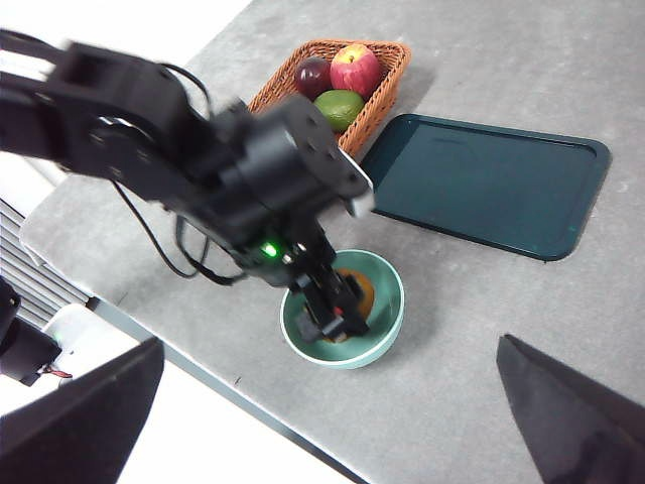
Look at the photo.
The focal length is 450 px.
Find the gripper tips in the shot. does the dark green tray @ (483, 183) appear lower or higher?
higher
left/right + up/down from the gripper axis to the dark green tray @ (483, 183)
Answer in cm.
right 17.3 centimetres, then down 5.4 centimetres
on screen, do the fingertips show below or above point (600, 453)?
above
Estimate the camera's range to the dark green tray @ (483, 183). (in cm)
51.7 centimetres
